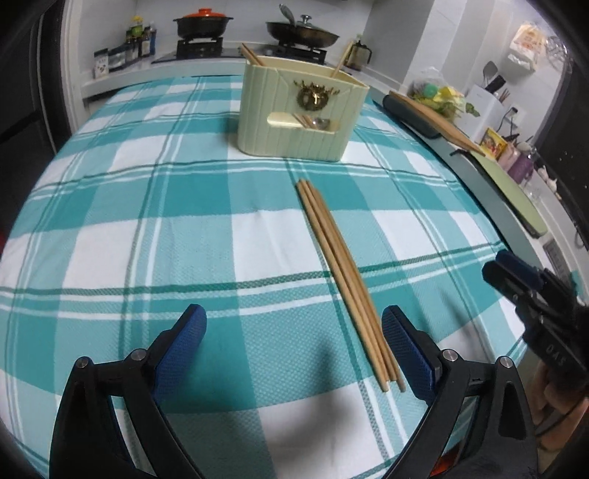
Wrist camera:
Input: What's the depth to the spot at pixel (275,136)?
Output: 265 mm
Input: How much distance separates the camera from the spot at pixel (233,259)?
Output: 186 mm
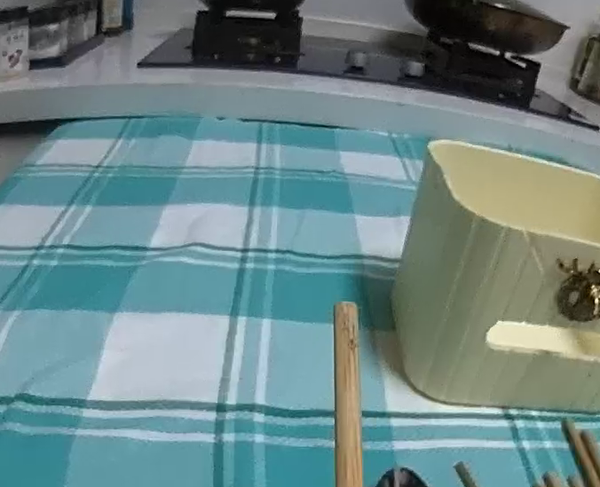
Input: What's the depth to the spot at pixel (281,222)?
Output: 485 mm
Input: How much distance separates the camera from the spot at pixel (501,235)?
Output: 254 mm
